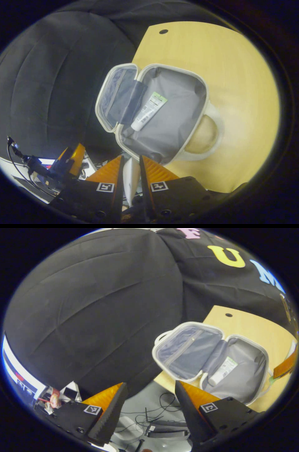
Question: So how far away from us is pixel <142, 50> in this picture, in mm? Leave out the unit.
Answer: 421

Question: Estimate the distance between the camera and the looped handle at <212, 136>. Use mm. Leave out the unit.
Answer: 213

Question: Tell me whether pixel <84, 129> is closer to the camera than the suitcase at <202, 90>. Return a boolean.
Answer: false

Question: What's the camera's distance to pixel <192, 115>, in mm? Leave out the unit.
Answer: 224

Question: What's the spatial distance between the looped handle at <212, 136> and the suitcase at <202, 90>, in mm? Leave out the unit.
Answer: 132

